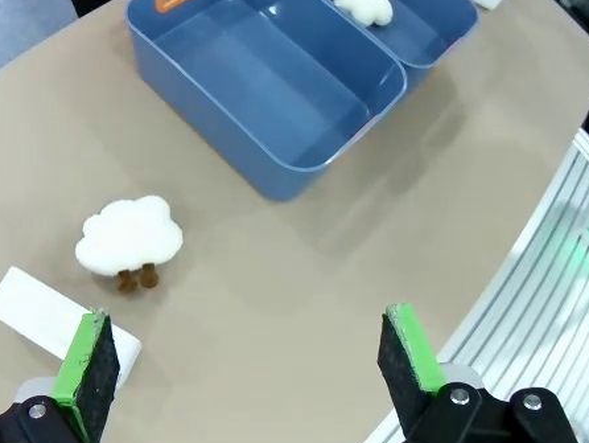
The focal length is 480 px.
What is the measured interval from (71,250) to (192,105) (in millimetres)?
196

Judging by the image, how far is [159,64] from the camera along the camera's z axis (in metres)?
0.466

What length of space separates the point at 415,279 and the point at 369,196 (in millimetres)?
109

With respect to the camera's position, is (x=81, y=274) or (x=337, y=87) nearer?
(x=81, y=274)

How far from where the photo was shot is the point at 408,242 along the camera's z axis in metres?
0.545

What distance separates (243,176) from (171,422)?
26.5 cm

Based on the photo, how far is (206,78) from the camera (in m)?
0.547

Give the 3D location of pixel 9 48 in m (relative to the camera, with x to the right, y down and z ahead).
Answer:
(-1.044, -0.634, 1.468)

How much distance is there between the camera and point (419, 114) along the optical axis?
2.009 feet

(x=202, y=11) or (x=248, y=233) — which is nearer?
(x=248, y=233)

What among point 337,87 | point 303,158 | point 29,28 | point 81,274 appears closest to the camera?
point 81,274

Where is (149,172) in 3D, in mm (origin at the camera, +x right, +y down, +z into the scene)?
(-155, -52, 497)

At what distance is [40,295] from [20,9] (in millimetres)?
1696

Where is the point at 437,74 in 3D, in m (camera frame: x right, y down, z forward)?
(0.209, -0.207, 0.648)

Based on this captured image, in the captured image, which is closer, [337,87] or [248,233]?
[248,233]

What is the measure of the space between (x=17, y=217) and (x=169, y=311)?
190mm

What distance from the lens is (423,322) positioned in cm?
51.6

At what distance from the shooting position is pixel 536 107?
0.682m

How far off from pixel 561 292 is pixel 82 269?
755mm

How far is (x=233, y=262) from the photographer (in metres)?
0.487

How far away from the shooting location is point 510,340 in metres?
0.699

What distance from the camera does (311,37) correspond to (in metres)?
0.571

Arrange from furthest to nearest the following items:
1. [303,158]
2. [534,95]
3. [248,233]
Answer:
[534,95], [303,158], [248,233]
